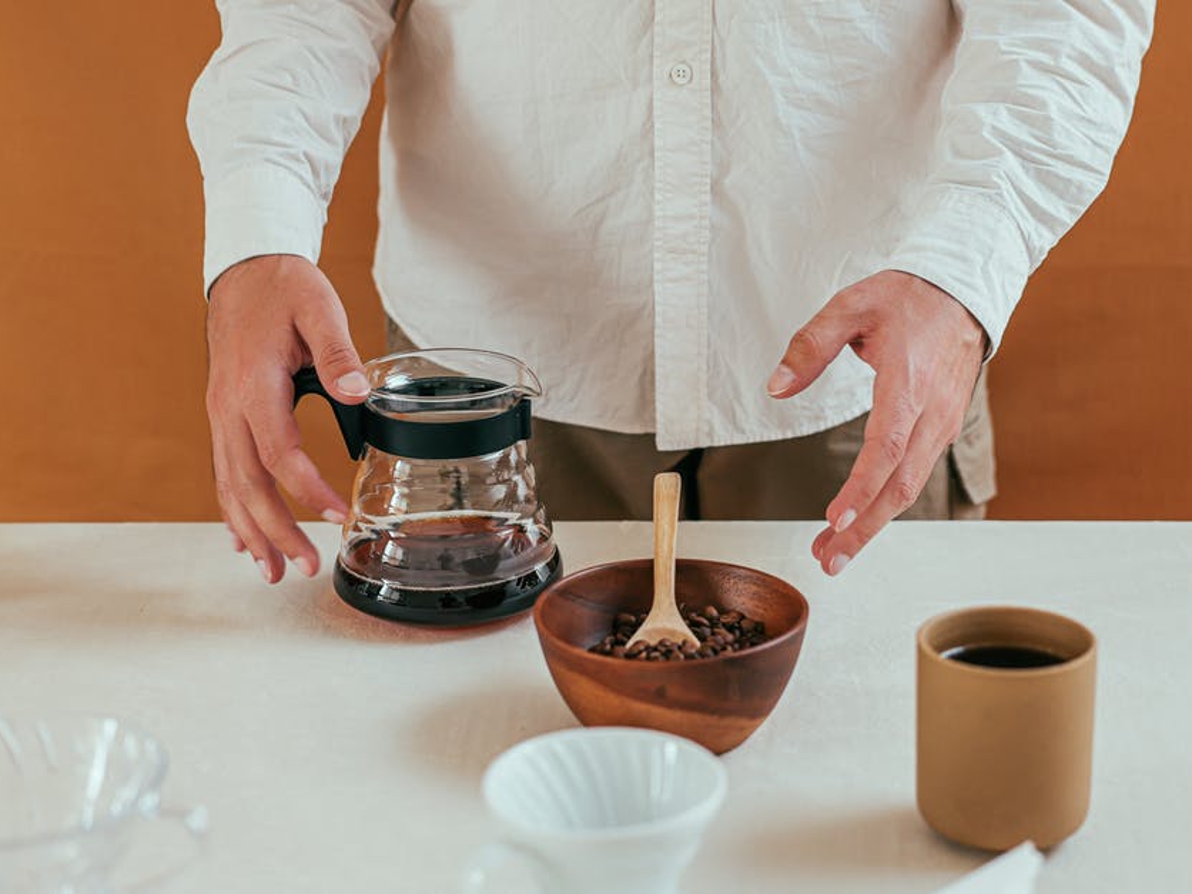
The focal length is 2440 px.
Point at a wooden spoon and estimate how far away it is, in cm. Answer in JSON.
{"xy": [663, 571], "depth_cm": 113.6}
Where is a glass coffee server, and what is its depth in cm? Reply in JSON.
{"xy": [441, 488], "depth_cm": 124.8}
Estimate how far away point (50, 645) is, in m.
1.214
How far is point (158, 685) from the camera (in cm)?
116.7
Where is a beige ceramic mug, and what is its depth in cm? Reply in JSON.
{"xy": [1004, 726], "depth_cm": 98.2}
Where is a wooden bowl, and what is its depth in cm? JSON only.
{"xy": [672, 686], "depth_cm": 104.7}
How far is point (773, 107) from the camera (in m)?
1.420
